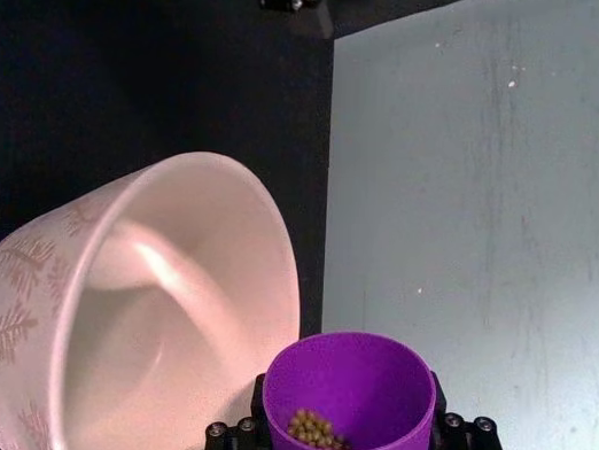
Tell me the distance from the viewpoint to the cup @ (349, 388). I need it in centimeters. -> 16.4 cm
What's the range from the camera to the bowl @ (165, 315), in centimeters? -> 23.0 cm
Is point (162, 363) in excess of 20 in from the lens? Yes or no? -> no
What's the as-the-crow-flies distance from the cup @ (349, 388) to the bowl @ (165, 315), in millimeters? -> 109 mm
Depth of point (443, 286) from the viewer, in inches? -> 27.0 in
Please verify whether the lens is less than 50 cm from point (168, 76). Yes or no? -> yes
